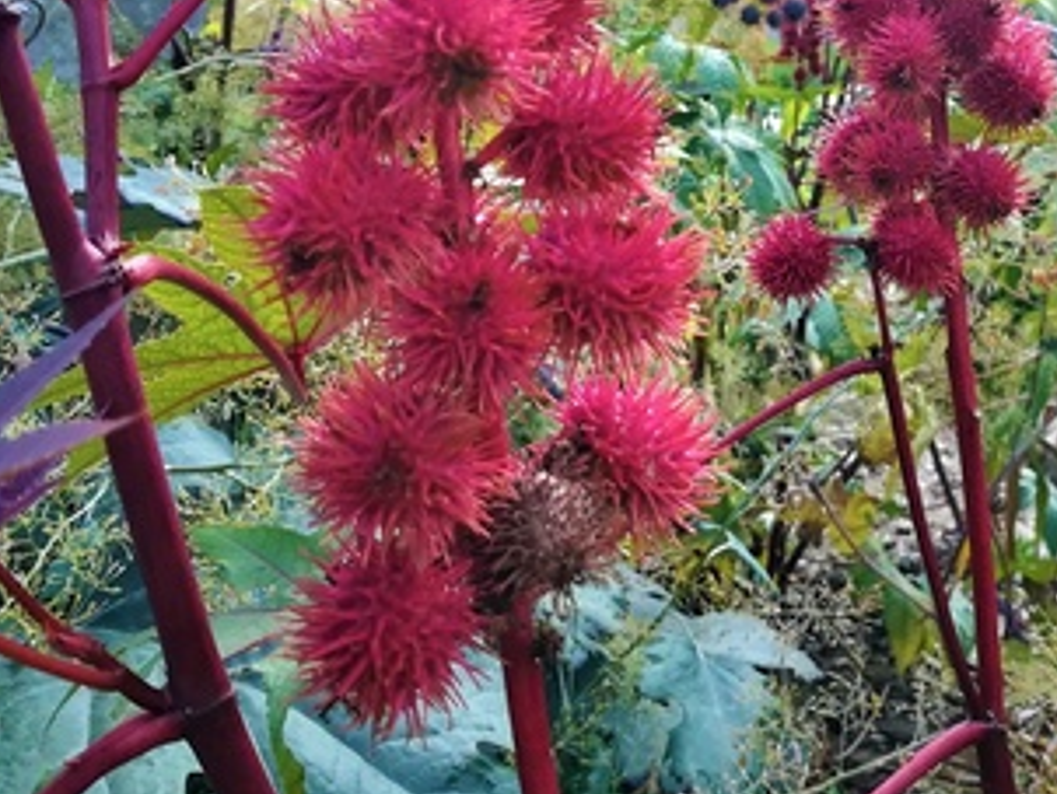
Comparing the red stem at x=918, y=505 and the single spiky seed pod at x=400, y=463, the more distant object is the red stem.
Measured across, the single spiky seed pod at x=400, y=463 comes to 0.033 metres.
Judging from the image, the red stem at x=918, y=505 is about 0.129 metres long.
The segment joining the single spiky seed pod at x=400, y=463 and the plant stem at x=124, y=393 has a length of 0.049 metres.
